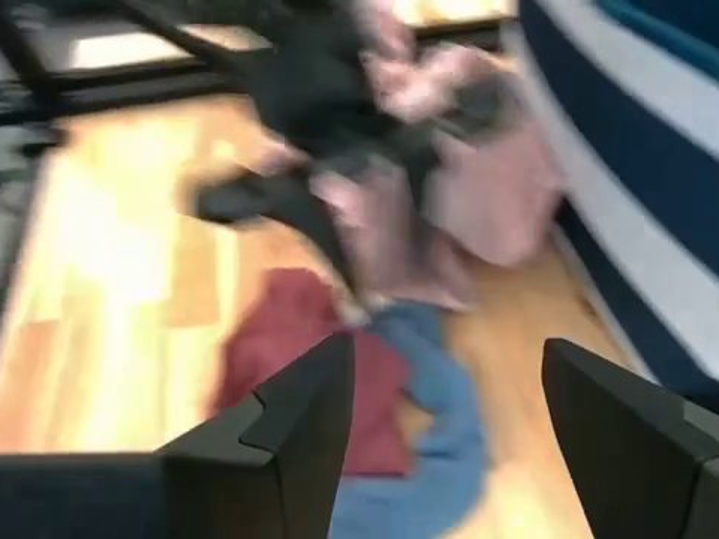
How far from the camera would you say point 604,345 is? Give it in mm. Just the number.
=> 386
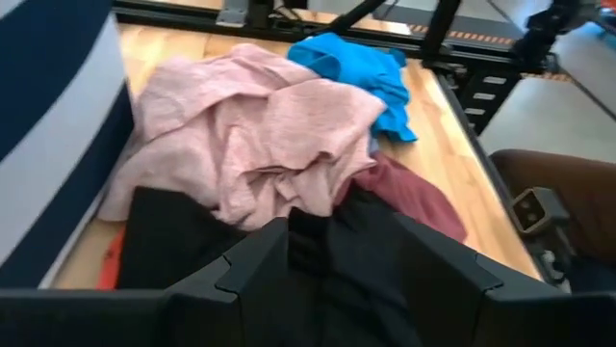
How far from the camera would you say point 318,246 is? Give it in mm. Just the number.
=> 279
